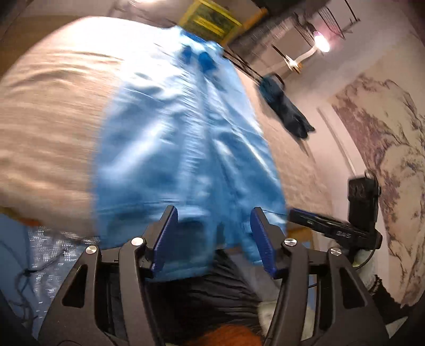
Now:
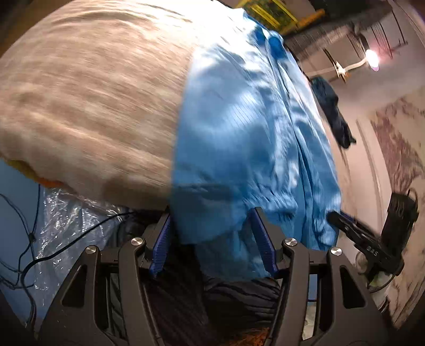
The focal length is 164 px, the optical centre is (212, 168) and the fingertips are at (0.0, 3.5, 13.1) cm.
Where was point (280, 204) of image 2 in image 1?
[186, 215]
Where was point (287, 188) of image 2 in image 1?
[191, 200]
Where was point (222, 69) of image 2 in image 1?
[133, 108]
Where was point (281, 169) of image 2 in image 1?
[186, 185]
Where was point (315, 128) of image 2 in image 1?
[244, 134]
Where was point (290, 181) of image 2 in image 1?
[196, 194]
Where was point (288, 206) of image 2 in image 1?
[193, 216]
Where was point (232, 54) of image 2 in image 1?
[148, 88]
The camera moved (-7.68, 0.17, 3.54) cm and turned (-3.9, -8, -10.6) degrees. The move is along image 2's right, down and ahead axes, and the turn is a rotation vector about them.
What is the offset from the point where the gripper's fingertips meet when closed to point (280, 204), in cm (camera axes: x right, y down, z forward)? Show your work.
In image 1: (186, 215)
Lens distortion: too large to triangulate
Depth by eye ~ 14.2 cm
Right of the camera ~ 6.3 cm
Down from the camera ~ 3.4 cm
Offset = (right, down, depth) - fingertips = (6.3, 3.4, 14.2) - (0.0, 3.5, 13.1) = (6.3, -0.1, 1.1) cm
Between the fingers? no
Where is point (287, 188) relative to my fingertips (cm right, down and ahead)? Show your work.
In image 1: (191, 200)
Lens distortion: small
With the camera's turn undone = (191, 200) rotated by (3.9, 8, 10.6) degrees = (210, 186)
Parallax in x = 210 - 287 = -77 px
Pixels from centre = 210 - 212 = -2 px
Depth = (focal length * move right - pixels from centre * move ahead) / parallax = (164 * (-7.68) - (-2) * 3.54) / (-77) = (-1259.52 - (-7.08)) / (-77) = -1252.44 / (-77) = 16.3 cm
Right of the camera ~ 7.9 cm
Down from the camera ~ 2.1 cm
Offset = (right, down, depth) - fingertips = (7.9, 2.1, 16.3) - (0.0, 3.5, 13.1) = (7.9, -1.4, 3.2) cm
Between the fingers? no
